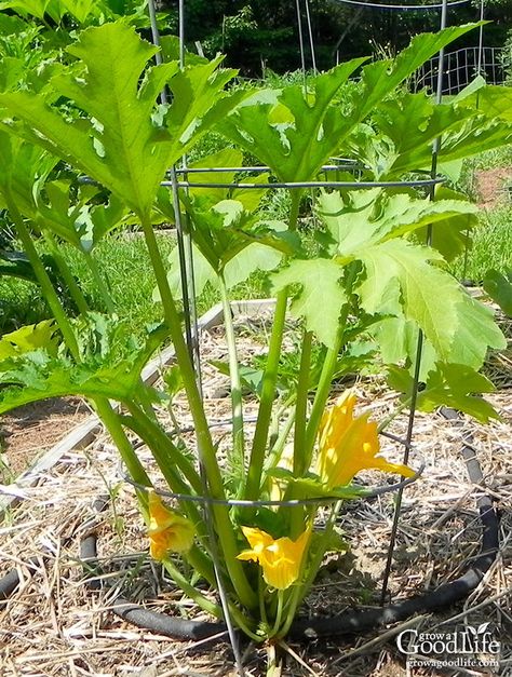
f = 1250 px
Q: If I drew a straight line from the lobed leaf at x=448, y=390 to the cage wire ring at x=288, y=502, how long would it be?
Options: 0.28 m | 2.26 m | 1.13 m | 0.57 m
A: 0.28 m
